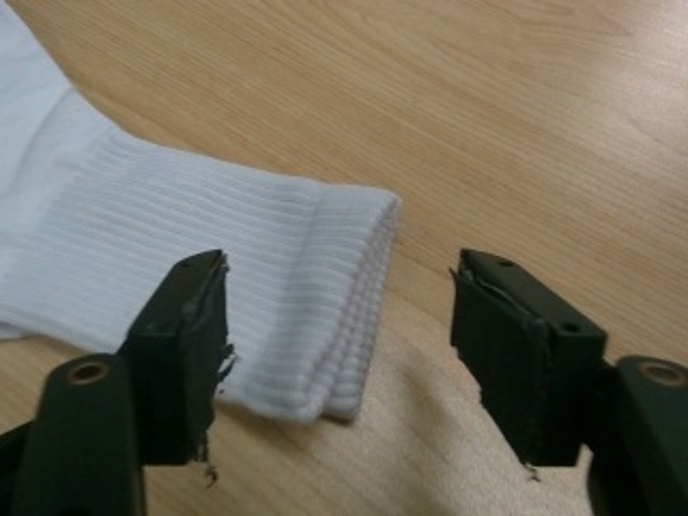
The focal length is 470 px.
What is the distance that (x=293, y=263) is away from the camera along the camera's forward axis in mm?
142

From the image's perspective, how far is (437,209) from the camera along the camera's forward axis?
16.1 centimetres

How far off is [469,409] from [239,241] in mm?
82

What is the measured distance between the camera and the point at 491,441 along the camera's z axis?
12.5 cm

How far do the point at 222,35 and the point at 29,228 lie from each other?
118mm

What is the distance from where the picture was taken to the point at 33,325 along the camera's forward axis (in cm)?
13.1

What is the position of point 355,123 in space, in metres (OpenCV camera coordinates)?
(0.004, -0.051, 0.179)

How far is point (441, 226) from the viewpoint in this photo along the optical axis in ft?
0.515

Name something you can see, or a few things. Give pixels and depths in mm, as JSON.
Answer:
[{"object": "cuff", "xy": [276, 259], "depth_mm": 143}]

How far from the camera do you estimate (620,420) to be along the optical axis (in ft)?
0.218

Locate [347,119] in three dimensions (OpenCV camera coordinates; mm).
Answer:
(1, -53, 180)

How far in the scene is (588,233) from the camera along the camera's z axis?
15.7cm

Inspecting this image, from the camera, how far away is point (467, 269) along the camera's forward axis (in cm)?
9.8

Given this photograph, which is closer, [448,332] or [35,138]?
[448,332]

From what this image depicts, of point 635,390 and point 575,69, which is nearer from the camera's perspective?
point 635,390

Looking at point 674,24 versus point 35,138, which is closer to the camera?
point 35,138

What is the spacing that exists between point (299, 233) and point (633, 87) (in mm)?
146

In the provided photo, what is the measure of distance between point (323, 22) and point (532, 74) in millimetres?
92
